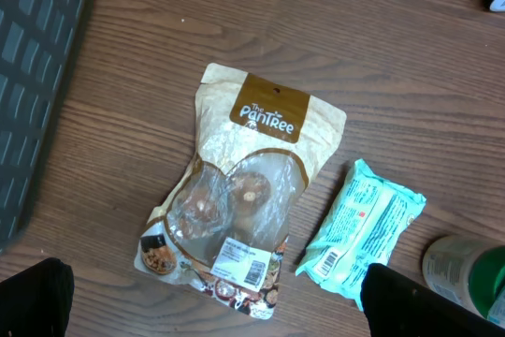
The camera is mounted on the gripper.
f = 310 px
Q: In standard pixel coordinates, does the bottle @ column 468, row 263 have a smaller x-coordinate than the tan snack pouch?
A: No
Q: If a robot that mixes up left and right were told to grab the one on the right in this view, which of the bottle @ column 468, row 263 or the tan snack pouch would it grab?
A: The tan snack pouch
